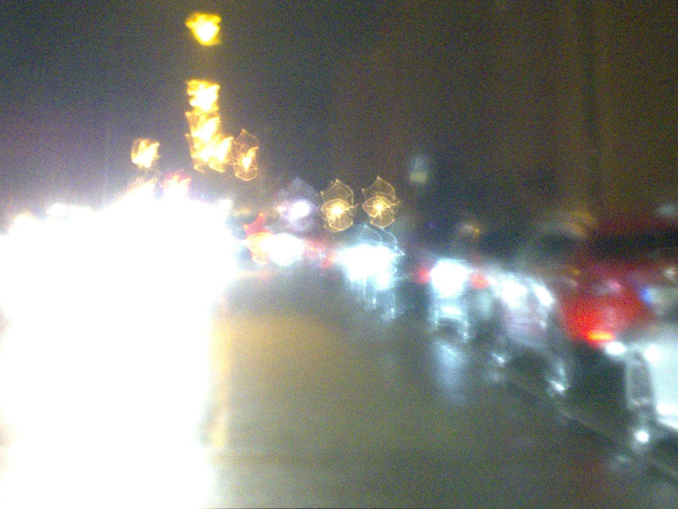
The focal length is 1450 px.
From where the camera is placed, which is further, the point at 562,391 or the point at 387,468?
the point at 562,391

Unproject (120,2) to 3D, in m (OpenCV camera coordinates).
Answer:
(-7.82, -8.94, 51.76)

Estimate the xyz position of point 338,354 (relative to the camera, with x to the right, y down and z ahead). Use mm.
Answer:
(-8, 1221, 17858)

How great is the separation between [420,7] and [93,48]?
34667 millimetres

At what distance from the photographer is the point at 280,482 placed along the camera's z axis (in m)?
8.70

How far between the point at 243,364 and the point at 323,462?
6354 mm

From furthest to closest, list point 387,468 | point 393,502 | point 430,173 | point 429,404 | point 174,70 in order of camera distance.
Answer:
point 174,70
point 430,173
point 429,404
point 387,468
point 393,502

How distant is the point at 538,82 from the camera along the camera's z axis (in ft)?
187

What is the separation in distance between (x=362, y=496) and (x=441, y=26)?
238 feet

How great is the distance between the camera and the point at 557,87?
52966 millimetres

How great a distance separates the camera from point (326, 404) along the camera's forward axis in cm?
1276

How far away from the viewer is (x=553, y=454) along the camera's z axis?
10132mm

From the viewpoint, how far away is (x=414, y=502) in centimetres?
814

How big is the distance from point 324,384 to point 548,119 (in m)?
43.0

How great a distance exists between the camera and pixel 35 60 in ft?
158

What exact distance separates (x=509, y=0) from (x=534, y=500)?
191ft

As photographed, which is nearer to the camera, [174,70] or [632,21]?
[632,21]

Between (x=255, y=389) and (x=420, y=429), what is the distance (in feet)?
9.94

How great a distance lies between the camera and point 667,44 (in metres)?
42.0

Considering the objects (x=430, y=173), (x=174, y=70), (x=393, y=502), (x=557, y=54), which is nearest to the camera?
(x=393, y=502)

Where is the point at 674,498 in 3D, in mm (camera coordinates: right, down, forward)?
(2187, 1577, 9507)

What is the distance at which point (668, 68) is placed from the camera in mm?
42035
